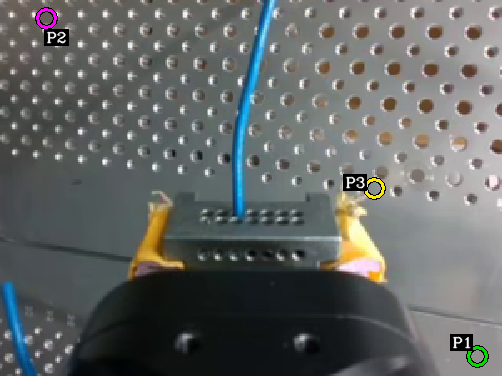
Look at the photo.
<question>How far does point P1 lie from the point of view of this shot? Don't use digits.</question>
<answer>Twenty-eight centimetres</answer>
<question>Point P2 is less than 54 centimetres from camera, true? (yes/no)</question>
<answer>Yes</answer>
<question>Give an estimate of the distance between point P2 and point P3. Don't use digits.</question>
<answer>Twenty-six centimetres</answer>
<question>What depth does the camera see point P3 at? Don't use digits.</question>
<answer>Twenty-eight centimetres</answer>
